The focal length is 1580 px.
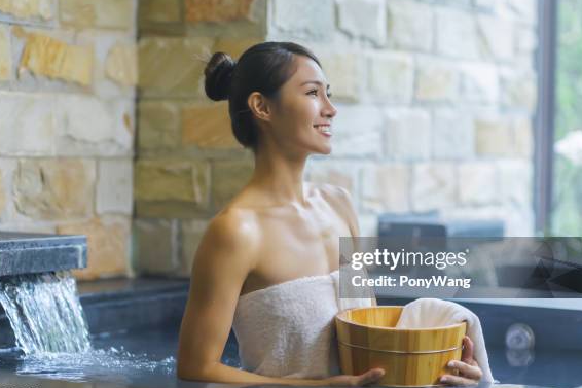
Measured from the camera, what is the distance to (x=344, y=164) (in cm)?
627

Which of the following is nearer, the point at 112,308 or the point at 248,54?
the point at 248,54

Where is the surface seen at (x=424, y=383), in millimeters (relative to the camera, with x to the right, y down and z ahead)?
(286, 406, 3394)

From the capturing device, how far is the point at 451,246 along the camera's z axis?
6.19 meters

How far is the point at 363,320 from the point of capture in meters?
3.71

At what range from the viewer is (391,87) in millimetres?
6669

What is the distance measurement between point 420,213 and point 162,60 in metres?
1.56

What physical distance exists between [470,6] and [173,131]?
1.96m

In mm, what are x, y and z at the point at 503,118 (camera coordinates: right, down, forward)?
(1043, -369, 7762)

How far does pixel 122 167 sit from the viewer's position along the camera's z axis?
6.11 meters

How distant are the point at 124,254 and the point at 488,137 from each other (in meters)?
2.24

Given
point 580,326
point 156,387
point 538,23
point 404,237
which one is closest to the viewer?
point 156,387

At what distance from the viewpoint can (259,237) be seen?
12.0 ft

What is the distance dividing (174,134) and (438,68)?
5.11 feet

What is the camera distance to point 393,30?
6675 millimetres

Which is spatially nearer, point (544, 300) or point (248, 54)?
point (248, 54)

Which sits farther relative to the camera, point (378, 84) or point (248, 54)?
point (378, 84)

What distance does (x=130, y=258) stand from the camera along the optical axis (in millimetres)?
6196

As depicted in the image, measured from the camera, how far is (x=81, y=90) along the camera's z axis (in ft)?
19.1

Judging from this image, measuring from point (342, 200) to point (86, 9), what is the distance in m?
2.03

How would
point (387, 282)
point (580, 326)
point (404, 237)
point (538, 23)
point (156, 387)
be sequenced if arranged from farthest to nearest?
point (538, 23) > point (404, 237) > point (387, 282) > point (580, 326) > point (156, 387)

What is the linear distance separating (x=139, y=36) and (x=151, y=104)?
0.89 ft

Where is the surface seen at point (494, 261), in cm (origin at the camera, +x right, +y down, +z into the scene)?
(68, 23, 527)
